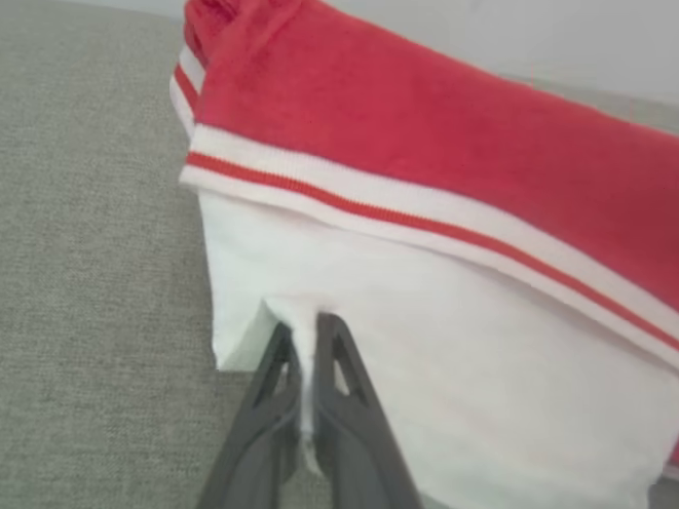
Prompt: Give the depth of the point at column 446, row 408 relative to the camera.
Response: around 5.1 in

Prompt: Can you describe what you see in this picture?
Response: Dark gripper fingers are pinching a fold of white fabric that lies with red fabric and a white band with a red stripe on a grey surface.

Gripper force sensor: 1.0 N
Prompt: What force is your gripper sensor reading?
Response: My gripper force sensor reads 1.0 N.

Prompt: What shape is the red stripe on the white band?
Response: It is a long, narrow strip.

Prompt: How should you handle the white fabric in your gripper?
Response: Keep a gentle but secure pinch on the fold and move slowly so the fabric doesn't slip or snag.

